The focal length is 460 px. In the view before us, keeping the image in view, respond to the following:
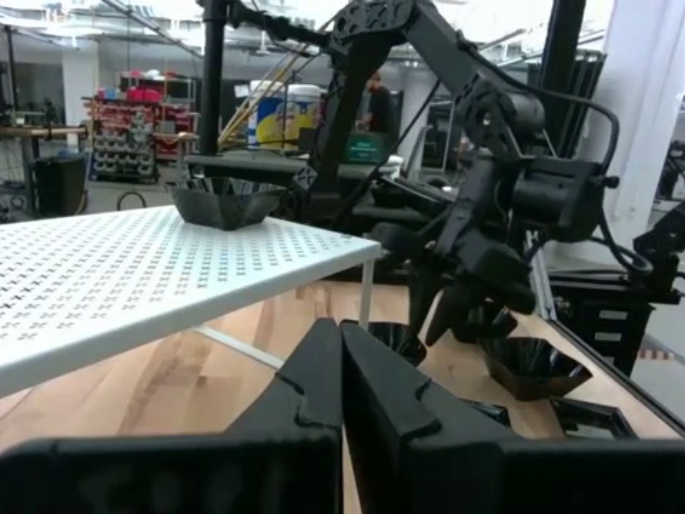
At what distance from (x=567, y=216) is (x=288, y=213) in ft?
1.40

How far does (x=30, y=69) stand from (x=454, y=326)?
14.766 feet

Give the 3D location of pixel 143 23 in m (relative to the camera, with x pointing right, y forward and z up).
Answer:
(-1.656, 3.703, 1.942)

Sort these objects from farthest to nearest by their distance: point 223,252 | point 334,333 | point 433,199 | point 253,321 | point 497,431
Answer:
point 433,199, point 253,321, point 223,252, point 334,333, point 497,431

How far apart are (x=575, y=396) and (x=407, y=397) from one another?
0.50 m

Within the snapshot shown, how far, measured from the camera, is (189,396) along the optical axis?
0.41 meters

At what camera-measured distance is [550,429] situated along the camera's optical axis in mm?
435

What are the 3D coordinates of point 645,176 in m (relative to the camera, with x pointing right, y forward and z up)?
(1.752, 2.831, 0.468)

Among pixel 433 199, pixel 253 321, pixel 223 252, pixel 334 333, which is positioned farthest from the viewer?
pixel 433 199

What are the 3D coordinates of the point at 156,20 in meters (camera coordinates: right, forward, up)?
(-1.556, 3.728, 1.973)

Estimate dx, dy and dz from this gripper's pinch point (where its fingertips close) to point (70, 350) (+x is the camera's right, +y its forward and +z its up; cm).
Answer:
(-11.5, 7.4, -1.9)

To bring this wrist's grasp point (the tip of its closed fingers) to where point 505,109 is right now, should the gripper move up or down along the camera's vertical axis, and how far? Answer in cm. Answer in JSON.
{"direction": "up", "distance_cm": 15.6}

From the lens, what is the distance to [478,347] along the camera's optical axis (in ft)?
1.91

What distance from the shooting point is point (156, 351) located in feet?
1.56

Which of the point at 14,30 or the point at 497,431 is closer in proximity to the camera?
the point at 497,431

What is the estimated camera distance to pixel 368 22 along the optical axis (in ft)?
1.87

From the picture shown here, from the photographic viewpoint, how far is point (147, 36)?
3.77 m

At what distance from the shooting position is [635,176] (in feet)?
9.31

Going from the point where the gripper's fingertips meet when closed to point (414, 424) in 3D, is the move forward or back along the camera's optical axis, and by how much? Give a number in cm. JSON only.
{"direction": "back", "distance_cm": 4.7}

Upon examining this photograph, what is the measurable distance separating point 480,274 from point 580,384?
177mm

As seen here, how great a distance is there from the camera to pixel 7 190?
2.90 meters

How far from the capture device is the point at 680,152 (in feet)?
12.33

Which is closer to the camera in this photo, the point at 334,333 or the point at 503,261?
the point at 334,333

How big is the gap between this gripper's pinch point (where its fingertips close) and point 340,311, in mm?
528

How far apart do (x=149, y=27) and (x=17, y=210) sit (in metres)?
1.87

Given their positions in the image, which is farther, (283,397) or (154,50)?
(154,50)

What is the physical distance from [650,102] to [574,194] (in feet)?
9.34
